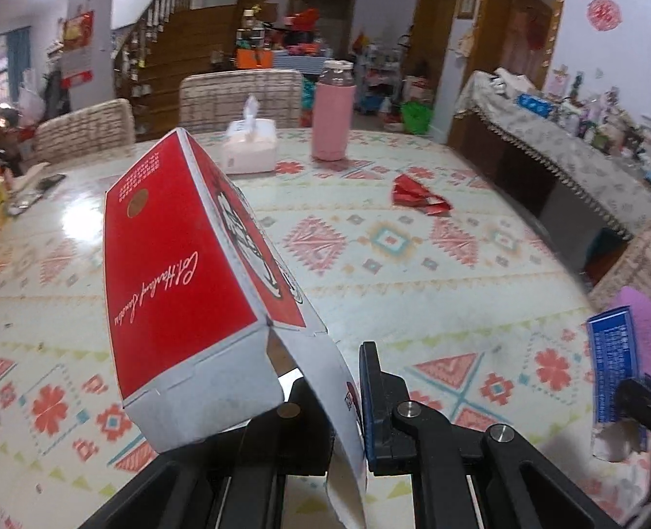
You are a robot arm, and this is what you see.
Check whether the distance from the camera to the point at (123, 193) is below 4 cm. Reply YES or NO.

NO

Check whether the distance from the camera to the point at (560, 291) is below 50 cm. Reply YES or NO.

YES

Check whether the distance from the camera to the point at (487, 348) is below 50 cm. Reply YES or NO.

YES

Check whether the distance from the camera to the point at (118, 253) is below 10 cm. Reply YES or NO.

YES

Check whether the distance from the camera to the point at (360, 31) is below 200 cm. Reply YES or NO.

NO

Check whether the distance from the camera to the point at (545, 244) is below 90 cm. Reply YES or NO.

YES

